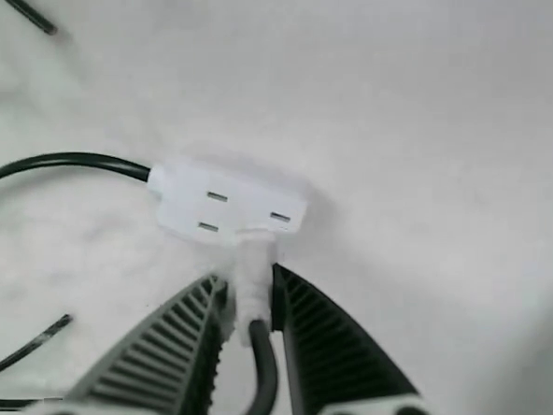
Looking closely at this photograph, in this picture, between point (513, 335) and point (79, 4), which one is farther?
point (513, 335)

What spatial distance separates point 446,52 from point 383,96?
2.2 centimetres

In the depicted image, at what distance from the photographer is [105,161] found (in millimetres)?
148

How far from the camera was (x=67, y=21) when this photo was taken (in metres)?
0.132

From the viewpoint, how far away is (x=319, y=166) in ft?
0.498

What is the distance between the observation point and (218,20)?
0.131 m

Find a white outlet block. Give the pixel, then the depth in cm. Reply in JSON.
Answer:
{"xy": [226, 206], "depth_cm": 15.1}

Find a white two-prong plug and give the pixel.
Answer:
[249,271]

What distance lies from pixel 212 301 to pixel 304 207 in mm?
54

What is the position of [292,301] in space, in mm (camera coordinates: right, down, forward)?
(4, 25, 115)

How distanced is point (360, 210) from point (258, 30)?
7.3 centimetres

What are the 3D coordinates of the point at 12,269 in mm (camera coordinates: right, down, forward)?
(-109, 26, 172)

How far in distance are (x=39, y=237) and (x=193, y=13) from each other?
105 mm

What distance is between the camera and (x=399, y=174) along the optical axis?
6.02 inches

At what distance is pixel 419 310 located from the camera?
0.179 m

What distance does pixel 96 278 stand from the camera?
0.569ft

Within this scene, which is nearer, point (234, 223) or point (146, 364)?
point (146, 364)

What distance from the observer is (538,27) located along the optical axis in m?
0.131

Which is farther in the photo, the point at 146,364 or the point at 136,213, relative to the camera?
the point at 136,213
